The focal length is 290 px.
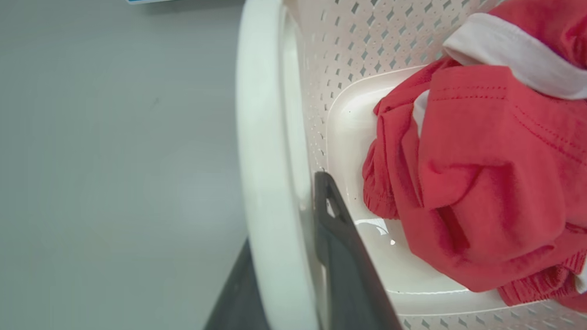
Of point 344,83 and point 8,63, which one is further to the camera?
point 8,63

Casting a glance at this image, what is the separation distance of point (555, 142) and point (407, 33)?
106 millimetres

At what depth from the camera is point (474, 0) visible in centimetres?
16.4

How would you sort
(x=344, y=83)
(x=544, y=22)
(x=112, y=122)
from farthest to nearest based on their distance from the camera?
(x=112, y=122) > (x=344, y=83) > (x=544, y=22)

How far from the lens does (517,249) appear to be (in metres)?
0.12

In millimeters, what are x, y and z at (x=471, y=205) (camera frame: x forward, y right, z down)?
(132, 85, 19)

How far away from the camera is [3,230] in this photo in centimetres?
28.8

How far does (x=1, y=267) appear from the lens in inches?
11.18

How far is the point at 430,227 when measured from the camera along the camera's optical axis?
0.15 metres

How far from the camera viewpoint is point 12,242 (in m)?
0.28

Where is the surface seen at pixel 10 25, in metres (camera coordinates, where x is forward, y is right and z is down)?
(0.318, -0.321, -0.159)

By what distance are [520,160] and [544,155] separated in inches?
0.74

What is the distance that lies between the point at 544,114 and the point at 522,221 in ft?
0.18

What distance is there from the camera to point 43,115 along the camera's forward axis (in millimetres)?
303

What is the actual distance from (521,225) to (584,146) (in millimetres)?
55

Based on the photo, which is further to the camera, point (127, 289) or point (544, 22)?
point (127, 289)

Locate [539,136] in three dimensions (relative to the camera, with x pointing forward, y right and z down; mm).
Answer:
(130, 117, -14)

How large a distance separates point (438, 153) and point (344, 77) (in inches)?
3.69

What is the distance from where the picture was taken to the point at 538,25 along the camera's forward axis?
0.14m

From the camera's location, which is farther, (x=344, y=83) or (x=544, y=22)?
(x=344, y=83)

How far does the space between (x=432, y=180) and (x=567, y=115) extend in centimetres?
7.5

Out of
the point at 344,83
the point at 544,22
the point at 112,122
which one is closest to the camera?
the point at 544,22

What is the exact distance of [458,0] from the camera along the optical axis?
165 mm
